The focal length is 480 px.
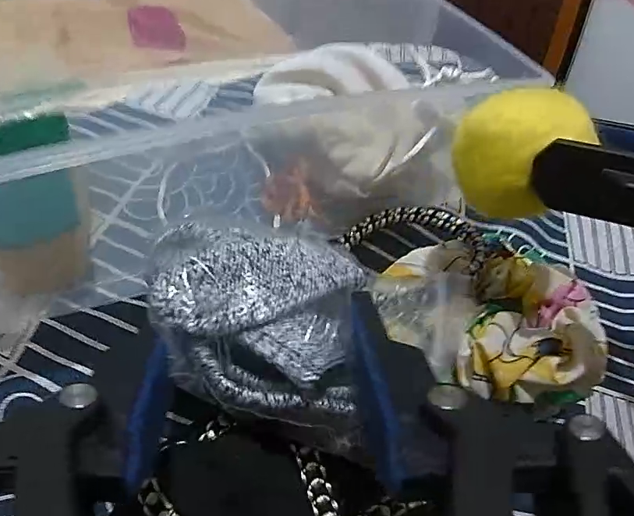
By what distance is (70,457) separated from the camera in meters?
0.064

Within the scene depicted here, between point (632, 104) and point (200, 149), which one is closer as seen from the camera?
point (200, 149)

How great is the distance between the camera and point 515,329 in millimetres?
145

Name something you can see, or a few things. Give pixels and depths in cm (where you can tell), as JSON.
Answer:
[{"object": "clear bag", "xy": [256, 306]}, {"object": "clear plastic bin", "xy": [186, 142]}, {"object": "yellow felt ball", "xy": [522, 150], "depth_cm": 12.1}]

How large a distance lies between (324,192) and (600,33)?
1358mm

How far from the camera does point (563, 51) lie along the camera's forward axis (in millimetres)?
1168

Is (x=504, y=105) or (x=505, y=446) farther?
(x=504, y=105)

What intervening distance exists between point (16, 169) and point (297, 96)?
13.7 cm

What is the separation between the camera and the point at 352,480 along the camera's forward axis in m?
0.123

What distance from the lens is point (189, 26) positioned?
0.244 meters

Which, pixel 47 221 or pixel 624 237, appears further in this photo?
pixel 624 237

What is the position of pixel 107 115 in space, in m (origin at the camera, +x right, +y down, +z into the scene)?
(-0.107, -0.071, 0.220)

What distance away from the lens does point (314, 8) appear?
278 mm

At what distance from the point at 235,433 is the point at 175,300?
0.129ft

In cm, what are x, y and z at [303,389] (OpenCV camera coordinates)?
(-0.3, 3.1, 11.0)

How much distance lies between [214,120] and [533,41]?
7.135 ft

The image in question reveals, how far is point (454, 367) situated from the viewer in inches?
5.44

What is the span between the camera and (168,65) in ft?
0.837
